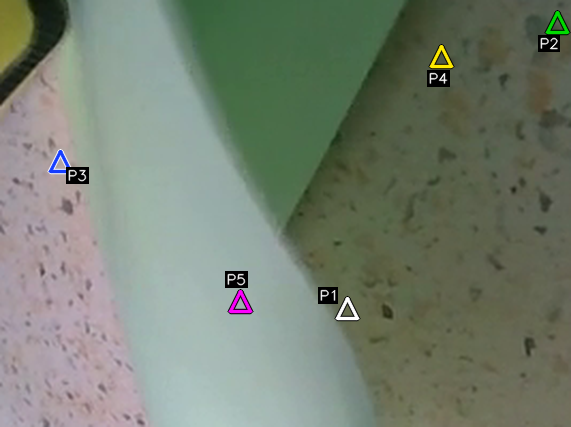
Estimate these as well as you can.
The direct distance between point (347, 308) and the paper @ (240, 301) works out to 0.7 in.
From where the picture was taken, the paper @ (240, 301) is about 4.4 in away.
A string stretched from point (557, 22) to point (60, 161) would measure 4.1 in.
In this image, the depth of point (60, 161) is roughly 6.4 in.
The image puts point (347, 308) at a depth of 4.7 in.
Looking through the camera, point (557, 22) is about 3.4 in away.
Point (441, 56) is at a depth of 3.8 in.
